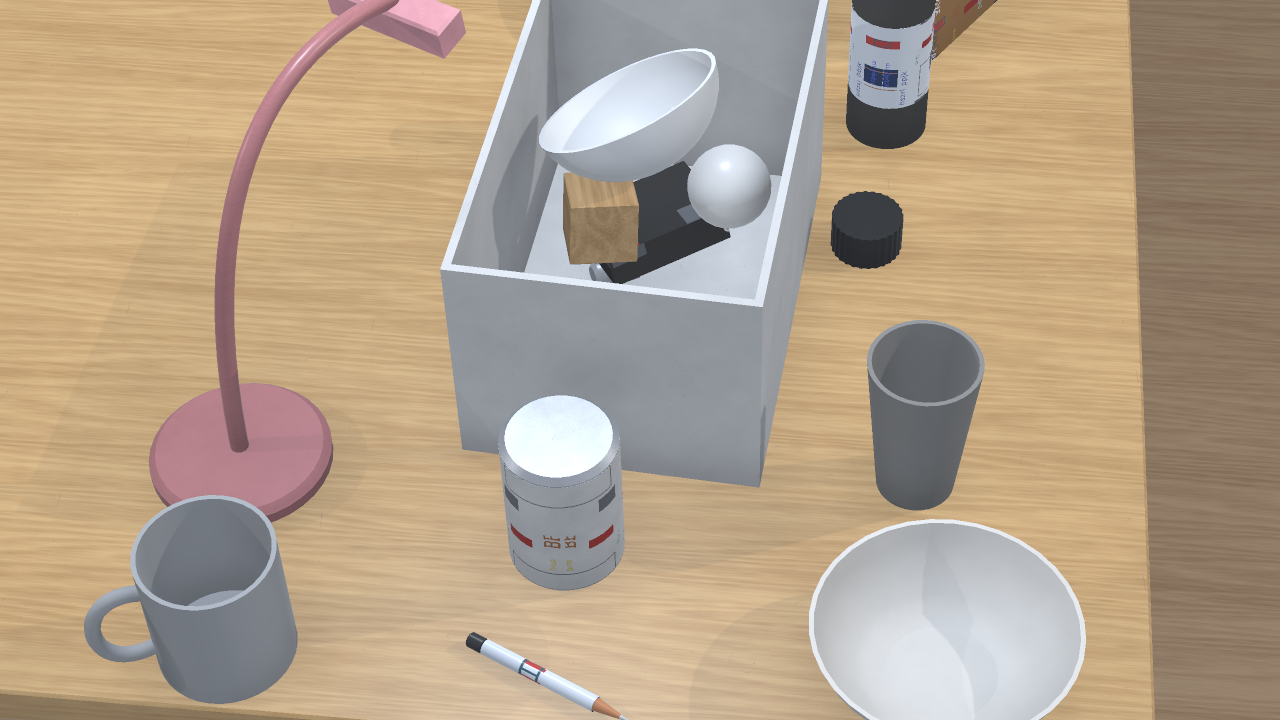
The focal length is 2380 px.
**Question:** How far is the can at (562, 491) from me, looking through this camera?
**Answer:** around 1.4 metres

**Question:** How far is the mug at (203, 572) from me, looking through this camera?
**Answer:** around 1.5 metres

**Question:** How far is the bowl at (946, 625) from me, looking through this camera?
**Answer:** around 1.5 metres

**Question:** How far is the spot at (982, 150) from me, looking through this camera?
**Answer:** around 1.8 metres

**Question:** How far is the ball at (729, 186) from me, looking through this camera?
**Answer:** around 1.6 metres

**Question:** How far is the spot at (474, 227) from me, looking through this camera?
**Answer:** around 1.5 metres

